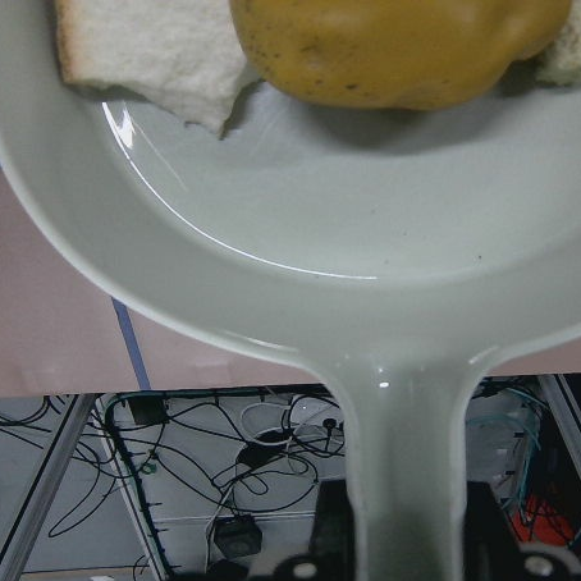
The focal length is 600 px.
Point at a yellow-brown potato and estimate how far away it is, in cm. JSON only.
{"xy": [364, 54], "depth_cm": 14.1}
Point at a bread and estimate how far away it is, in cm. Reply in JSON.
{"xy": [173, 51], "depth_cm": 18.0}
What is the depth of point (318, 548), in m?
0.123
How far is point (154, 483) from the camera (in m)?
1.683
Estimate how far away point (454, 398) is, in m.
0.142
